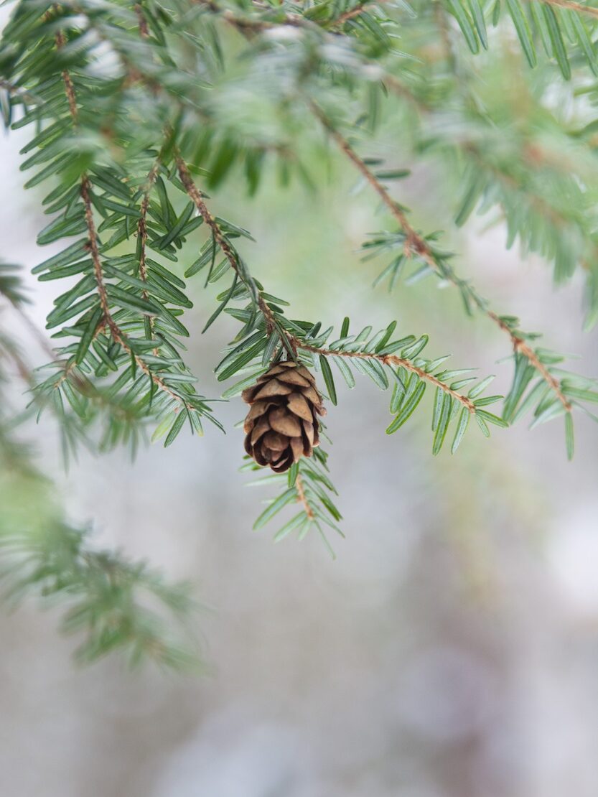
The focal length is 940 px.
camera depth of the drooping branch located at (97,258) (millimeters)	162
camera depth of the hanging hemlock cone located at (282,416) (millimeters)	161
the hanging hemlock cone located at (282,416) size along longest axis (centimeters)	1.9
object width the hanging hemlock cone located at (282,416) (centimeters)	1.2
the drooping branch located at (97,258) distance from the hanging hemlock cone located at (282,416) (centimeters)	4.2
